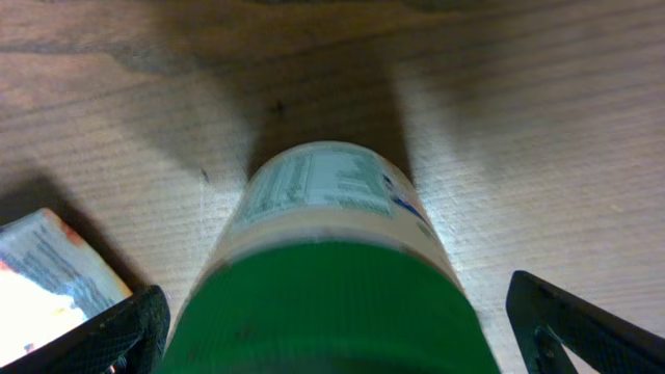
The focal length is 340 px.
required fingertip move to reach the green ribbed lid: 0.1 cm to the right; 3.4 cm up; 3.3 cm back.
